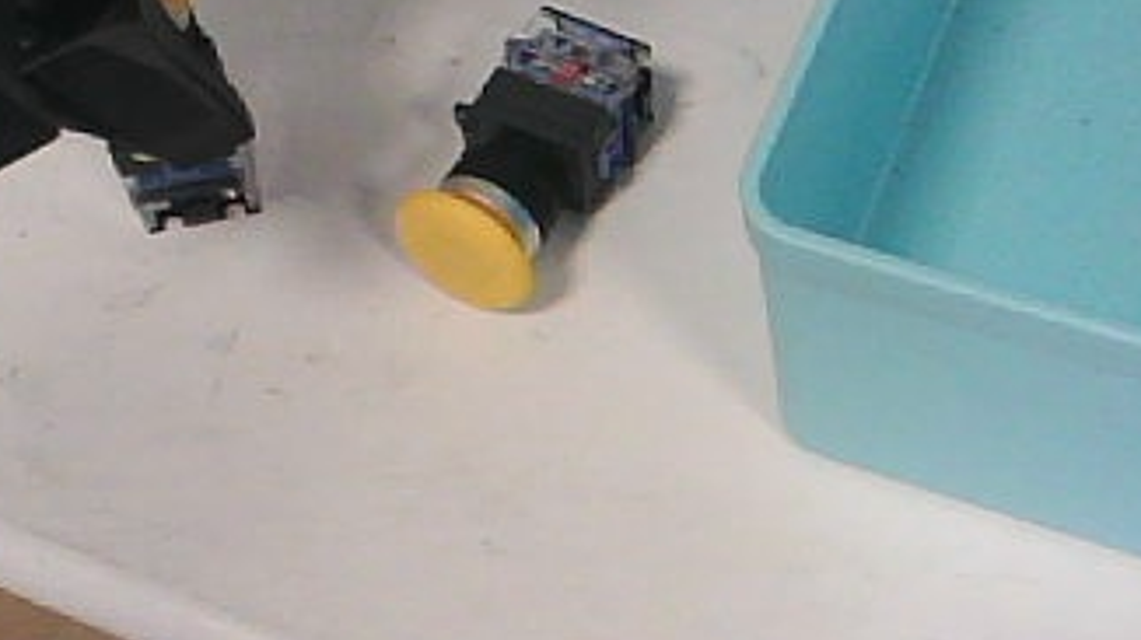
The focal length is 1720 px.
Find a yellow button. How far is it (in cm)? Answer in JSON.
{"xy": [456, 239], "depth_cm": 42.4}
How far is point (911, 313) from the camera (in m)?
0.345
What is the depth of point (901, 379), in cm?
37.4
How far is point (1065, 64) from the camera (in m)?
0.481
